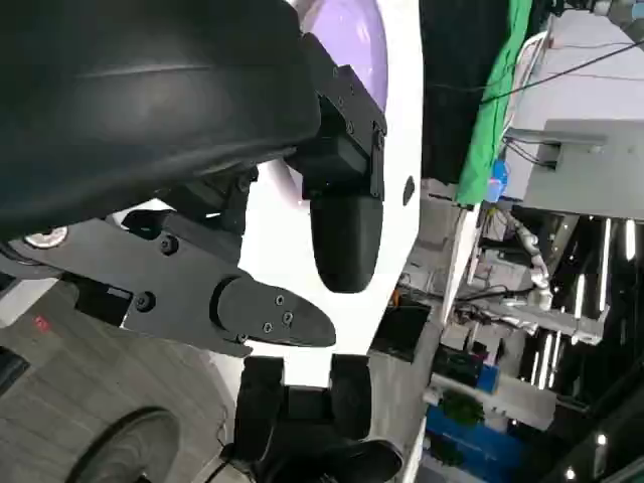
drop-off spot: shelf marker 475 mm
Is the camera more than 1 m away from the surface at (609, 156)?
Yep

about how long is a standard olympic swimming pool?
50 metres

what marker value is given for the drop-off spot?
475 mm

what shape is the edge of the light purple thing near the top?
curved, rounded

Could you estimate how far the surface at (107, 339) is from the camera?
It's 1.02 m away.

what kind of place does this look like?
it looks like an indoor robotics lab or workshop with bright strip lights.

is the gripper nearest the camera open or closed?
it's open

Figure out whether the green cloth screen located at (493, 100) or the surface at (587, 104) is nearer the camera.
Going with the green cloth screen located at (493, 100).

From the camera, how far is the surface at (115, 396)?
It's about 1.08 m away.

